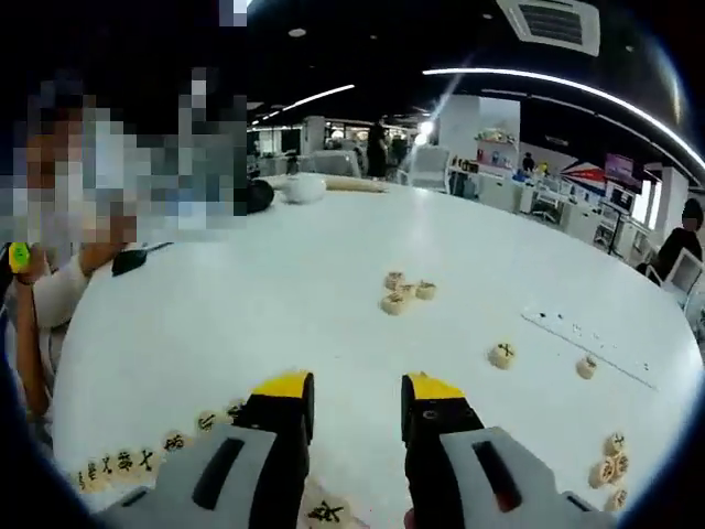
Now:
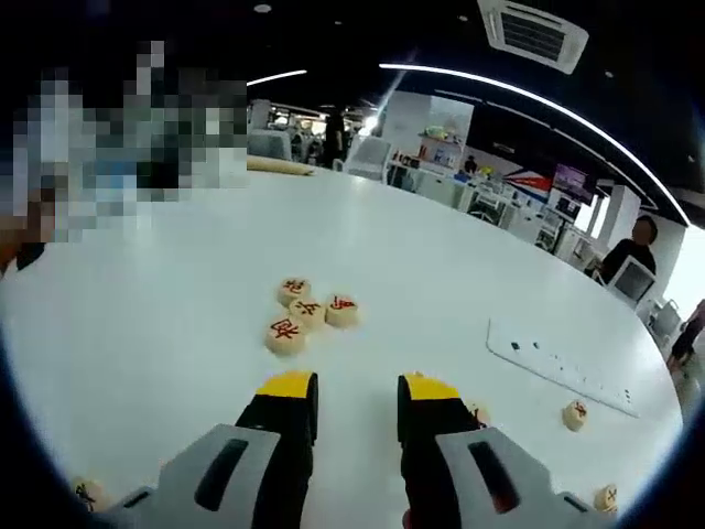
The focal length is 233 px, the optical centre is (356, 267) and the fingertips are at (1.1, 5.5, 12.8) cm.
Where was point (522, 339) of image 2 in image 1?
[550, 312]
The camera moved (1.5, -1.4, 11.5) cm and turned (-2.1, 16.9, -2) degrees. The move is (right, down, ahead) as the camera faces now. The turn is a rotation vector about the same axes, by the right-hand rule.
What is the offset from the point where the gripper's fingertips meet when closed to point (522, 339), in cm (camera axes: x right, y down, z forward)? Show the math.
In image 1: (550, 312)
Lens distortion: too large to triangulate
Depth by eye ~ 18.5 cm
Right of the camera ~ 17.0 cm
Down from the camera ~ 7.4 cm
Offset = (right, down, depth) - fingertips = (17.0, 7.4, 18.5) - (1.1, 5.5, 12.8) = (15.9, 1.9, 5.7) cm
Would the fingertips close on that exact spot? no
